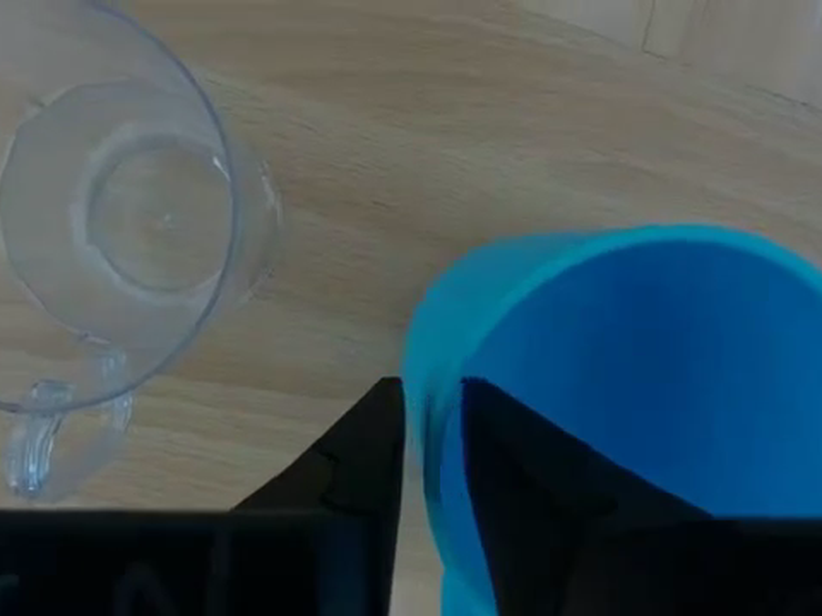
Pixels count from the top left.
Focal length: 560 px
**Output the position of the blue mug minus the position of the fingertips, along camera axes x right, y down, z forward, in millimetres.**
(66, -13, 42)

**what's the x/y/z offset of the cup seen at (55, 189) from the fingertips in millimetres? camera axes: x right, y down, z forward**
(-117, -59, 67)

